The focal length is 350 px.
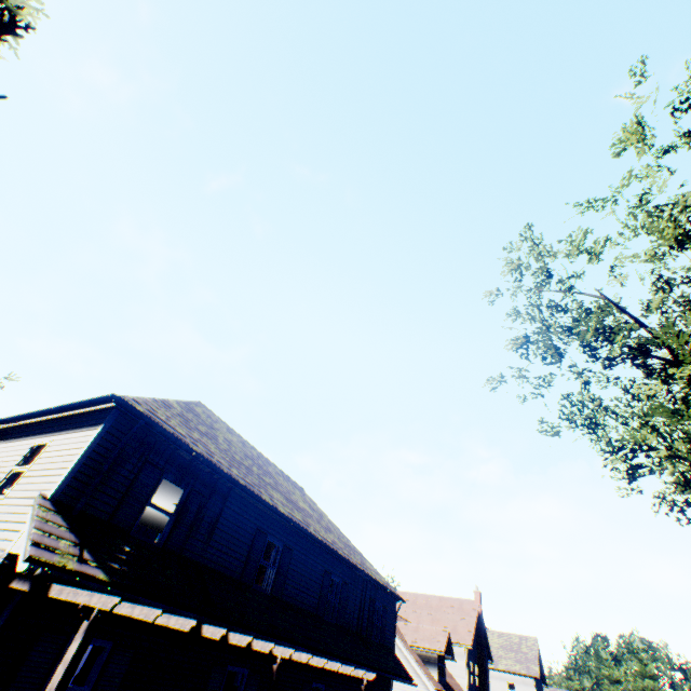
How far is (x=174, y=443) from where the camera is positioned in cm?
967

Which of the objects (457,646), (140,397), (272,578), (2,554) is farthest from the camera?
(457,646)

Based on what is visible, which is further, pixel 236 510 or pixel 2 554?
pixel 236 510

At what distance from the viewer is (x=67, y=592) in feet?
18.3

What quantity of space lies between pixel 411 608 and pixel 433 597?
3.02 m

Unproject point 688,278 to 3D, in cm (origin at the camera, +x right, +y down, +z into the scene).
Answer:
(1298, -255, 1308)

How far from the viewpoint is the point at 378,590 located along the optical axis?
19.0 metres

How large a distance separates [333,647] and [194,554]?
7266mm

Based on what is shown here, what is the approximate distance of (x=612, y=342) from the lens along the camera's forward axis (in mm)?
13297

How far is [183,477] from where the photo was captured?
1005 cm

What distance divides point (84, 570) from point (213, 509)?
433 cm

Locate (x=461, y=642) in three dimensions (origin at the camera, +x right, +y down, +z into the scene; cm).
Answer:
(1057, 2708, 3145)

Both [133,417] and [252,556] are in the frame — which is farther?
[252,556]

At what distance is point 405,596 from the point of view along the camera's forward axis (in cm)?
3975

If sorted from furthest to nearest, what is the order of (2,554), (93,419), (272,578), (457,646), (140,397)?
(457,646)
(272,578)
(140,397)
(93,419)
(2,554)

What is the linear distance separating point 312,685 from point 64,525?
39.0 feet

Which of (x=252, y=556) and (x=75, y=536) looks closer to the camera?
(x=75, y=536)

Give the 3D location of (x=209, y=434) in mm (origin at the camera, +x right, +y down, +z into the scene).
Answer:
(-5236, 3442, 13352)

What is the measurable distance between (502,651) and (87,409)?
2316 inches

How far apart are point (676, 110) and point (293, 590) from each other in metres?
21.8

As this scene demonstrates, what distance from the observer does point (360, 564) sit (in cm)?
1797

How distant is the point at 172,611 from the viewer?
766 centimetres

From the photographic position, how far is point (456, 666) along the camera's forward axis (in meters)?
30.7
